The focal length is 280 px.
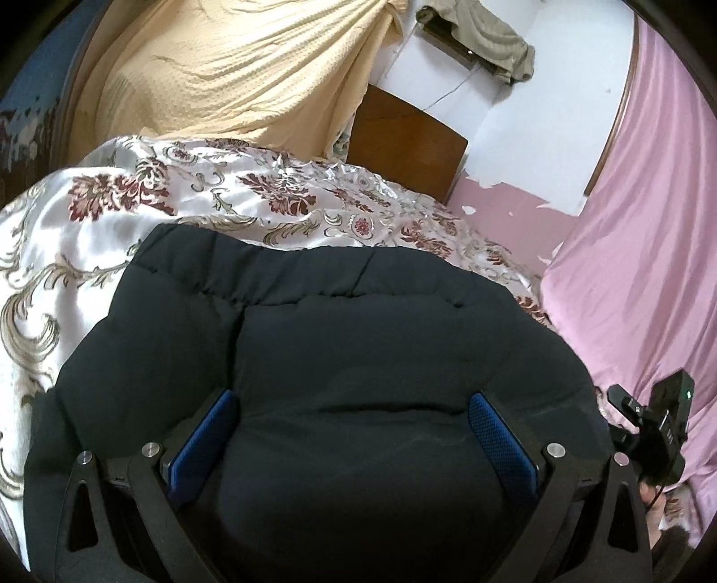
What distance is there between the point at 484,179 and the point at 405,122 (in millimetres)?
553

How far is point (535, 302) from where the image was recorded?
2.065ft

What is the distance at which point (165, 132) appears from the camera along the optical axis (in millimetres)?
551

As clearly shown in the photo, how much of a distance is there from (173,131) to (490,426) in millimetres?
962

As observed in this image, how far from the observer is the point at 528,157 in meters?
1.040

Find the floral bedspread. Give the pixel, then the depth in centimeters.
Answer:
[135,215], 19.0 centimeters

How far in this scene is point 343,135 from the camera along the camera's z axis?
117.0 centimetres

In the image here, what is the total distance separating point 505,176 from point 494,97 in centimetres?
68.4

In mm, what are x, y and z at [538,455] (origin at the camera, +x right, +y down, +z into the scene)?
(55, 43, 61)

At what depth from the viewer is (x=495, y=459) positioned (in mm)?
81

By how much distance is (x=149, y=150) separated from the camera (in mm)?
272

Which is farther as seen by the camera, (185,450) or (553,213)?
(553,213)

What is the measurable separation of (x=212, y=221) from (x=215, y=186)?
0.141 m

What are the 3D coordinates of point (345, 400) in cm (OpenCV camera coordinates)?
(-0.4, 3.5, 10.7)

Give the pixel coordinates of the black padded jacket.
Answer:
(341,359)

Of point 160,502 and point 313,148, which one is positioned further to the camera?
point 313,148

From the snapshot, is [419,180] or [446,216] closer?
[446,216]

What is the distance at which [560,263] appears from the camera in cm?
70.2

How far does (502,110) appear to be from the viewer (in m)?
1.187
